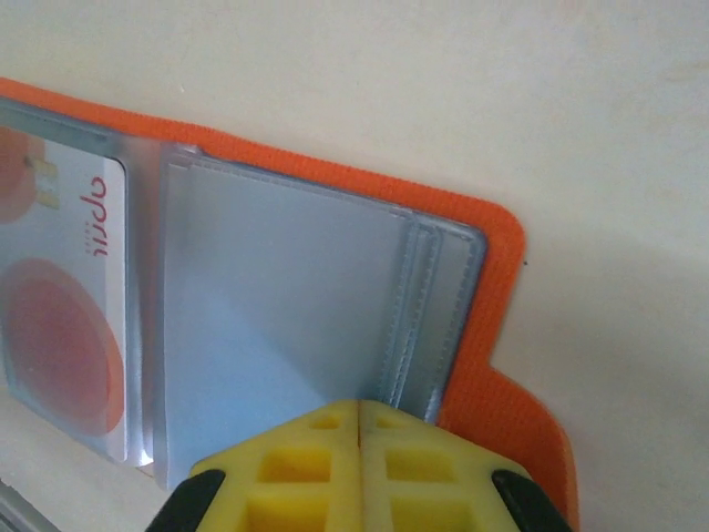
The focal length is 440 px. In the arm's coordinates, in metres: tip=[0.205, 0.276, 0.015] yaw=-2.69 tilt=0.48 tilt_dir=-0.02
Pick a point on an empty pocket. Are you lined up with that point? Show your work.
Empty pocket: at (278, 311)
Going straight down, the gripper lands at: (367, 409)
Gap right in the image ≈ -0.018 m
Gap up in the image ≈ 0.023 m
Image right, in the arm's axes = (cos(yaw), sin(yaw)) = (cos(-2.69), sin(-2.69)) = (-0.900, -0.436)
Image up, in the arm's axes = (-sin(yaw), cos(yaw)) = (0.436, -0.900)
Move = gap right * image right + gap up * image up = -0.018 * (-0.900, -0.436) + 0.023 * (0.436, -0.900) = (0.026, -0.013) m
New position = tip + move = (0.205, 0.276) + (0.026, -0.013) = (0.231, 0.263) m
Distance to move = sqrt(0.026^2 + (-0.013)^2) = 0.029 m
Lined up (within 0.02 m)? 0.029 >= 0.02, so no
